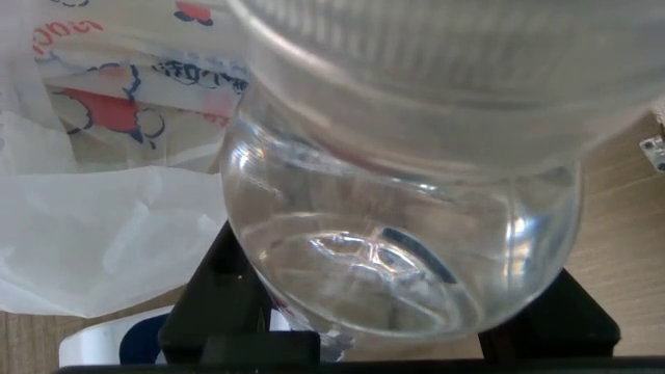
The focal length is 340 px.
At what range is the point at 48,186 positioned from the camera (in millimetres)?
124

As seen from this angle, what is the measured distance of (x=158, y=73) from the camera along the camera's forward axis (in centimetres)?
26.4

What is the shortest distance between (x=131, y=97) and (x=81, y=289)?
6.57 inches

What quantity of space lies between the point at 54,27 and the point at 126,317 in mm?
193

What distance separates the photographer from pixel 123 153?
0.746 feet

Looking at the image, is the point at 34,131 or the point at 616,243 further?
the point at 616,243

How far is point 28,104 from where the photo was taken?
198 mm

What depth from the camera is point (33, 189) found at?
0.12 metres

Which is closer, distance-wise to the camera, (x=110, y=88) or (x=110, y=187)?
(x=110, y=187)

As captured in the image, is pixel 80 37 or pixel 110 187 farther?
pixel 80 37

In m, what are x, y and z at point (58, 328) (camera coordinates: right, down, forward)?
(-0.145, 0.075, 0.175)

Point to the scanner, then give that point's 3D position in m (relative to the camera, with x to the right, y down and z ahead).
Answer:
(114, 348), at (-0.093, 0.070, 0.142)

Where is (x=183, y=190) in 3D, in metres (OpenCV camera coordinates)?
(-0.078, 0.003, 0.174)

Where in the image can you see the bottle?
(404, 208)

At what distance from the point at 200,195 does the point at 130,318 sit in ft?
0.21

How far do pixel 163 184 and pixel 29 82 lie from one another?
125 mm

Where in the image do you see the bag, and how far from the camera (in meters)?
(94, 208), 0.139 meters

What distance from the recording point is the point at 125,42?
242 mm

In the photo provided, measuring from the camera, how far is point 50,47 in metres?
0.21

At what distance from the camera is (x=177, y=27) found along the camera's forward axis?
0.27 metres
